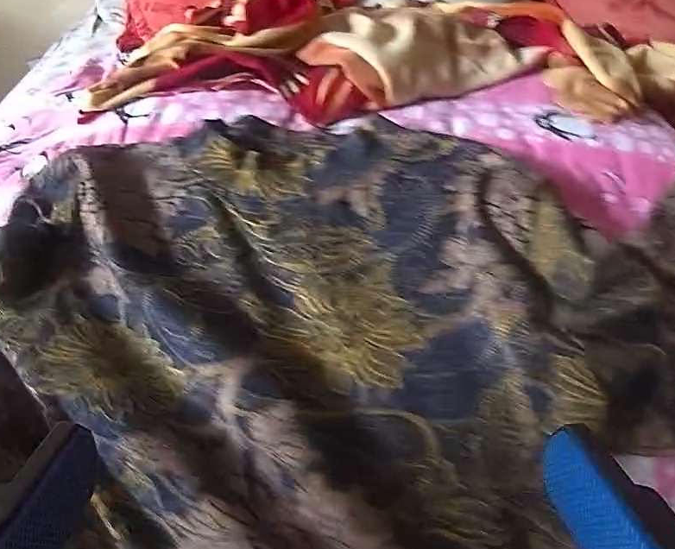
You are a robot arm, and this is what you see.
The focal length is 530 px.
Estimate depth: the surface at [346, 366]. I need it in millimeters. 305 mm.
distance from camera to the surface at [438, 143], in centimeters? Depth: 36.5 cm.
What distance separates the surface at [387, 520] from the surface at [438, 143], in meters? Roughly 0.250 m.
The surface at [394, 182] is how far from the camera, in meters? I'd estimate 0.348 m.
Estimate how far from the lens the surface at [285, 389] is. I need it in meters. Looks like 0.284 m.
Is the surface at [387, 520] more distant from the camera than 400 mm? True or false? False.
